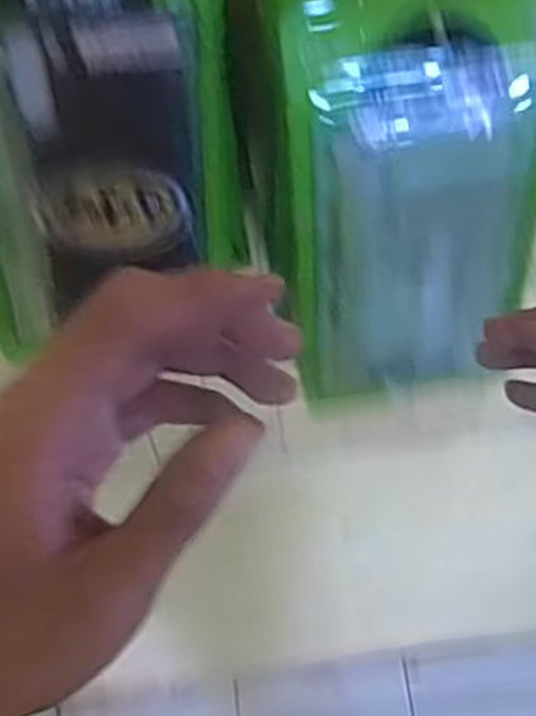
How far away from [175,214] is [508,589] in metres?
1.324

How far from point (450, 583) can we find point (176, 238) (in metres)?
1.276

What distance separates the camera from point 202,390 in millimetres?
301

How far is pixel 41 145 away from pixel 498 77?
0.189m

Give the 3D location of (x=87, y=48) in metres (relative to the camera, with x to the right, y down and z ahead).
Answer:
(-0.070, -0.121, 0.372)

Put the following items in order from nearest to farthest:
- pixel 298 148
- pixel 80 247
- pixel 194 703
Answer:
pixel 298 148, pixel 80 247, pixel 194 703

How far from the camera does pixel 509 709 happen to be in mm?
1547

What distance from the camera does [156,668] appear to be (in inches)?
58.20

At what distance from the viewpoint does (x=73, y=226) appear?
41.9cm

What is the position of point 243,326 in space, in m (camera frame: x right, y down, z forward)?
(-0.007, -0.009, 0.264)

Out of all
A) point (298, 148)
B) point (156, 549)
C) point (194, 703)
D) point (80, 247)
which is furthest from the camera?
point (194, 703)

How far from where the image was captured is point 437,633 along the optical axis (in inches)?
61.59

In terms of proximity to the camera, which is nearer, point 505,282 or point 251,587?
point 505,282

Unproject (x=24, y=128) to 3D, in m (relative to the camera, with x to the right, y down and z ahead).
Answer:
(-0.100, -0.094, 0.391)

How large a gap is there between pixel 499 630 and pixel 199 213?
52.12 inches

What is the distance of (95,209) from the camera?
1.362 ft

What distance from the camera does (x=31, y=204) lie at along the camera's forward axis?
0.413 metres

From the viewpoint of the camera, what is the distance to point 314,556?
156.2 cm

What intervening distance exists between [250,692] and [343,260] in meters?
1.237

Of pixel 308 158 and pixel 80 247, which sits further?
pixel 80 247

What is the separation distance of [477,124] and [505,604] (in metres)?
1.348

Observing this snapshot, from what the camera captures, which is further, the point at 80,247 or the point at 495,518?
the point at 495,518

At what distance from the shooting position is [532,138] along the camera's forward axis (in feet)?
1.242
